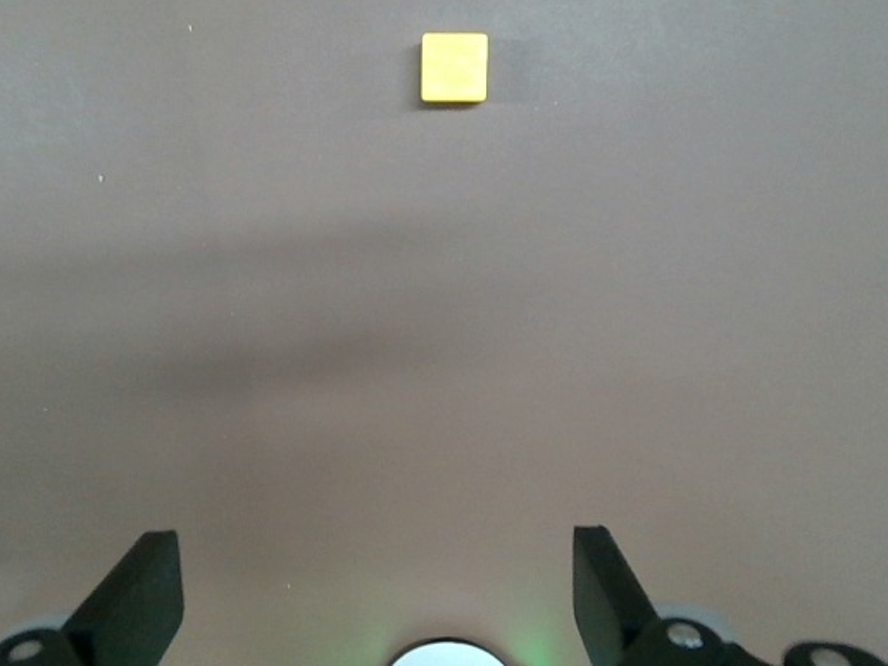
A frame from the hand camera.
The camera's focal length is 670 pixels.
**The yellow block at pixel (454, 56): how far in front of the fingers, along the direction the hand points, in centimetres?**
About 37.1 centimetres along the axis.

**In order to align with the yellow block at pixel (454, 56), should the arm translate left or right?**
The yellow block at pixel (454, 56)? right.

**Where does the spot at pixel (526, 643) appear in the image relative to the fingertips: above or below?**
In the image, the spot at pixel (526, 643) is below the fingertips.

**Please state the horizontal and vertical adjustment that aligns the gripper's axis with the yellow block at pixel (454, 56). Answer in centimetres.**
Go 3.9 centimetres to the right and 20.2 centimetres up.

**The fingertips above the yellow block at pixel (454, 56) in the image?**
No.

